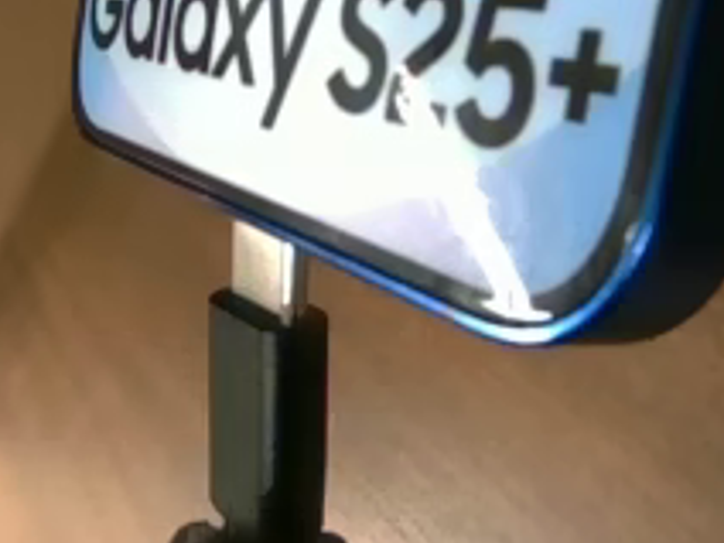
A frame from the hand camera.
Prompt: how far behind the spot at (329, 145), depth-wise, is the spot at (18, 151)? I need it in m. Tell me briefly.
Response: 0.798 m.

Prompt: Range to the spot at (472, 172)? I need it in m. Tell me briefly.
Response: Roughly 0.061 m.

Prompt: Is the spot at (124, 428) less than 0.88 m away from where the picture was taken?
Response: yes

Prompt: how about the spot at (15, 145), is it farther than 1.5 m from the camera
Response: no

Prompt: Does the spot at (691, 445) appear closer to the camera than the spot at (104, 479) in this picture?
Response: yes

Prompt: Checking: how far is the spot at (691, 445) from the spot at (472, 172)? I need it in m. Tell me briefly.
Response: They're about 0.324 m apart.

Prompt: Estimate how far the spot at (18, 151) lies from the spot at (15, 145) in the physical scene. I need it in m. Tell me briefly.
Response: Just about 0.007 m.

